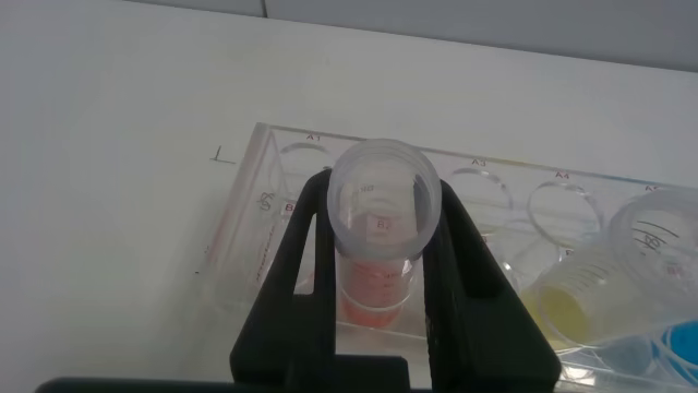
Camera distance of the surface at (181, 81)?
289 millimeters
What's the distance from my viewpoint to the surface at (156, 249)?
217 millimeters
For the log: distance between the surface at (441, 138) and the surface at (272, 144)?
122 millimeters
Work out how far the surface at (178, 261) is from the surface at (188, 209).
36 millimeters
What is the depth value of the surface at (272, 144)?
257 millimeters
From the camera's viewpoint, is the surface at (441, 138) closer in than the surface at (178, 261)?
No
i need the depth for the surface at (507, 154)
248 millimeters
